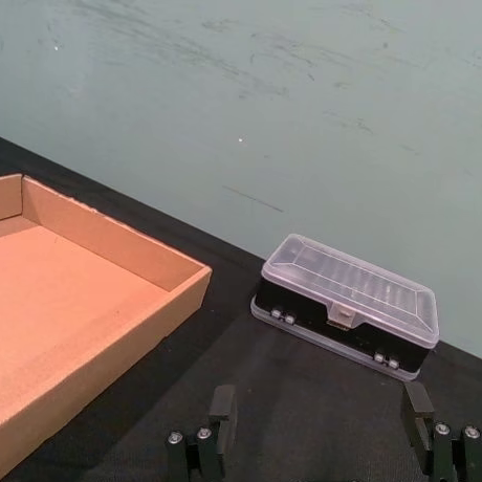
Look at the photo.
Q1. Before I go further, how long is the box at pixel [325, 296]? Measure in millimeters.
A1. It's about 154 mm long.

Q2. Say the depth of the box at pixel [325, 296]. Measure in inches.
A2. 13.5 in or so.

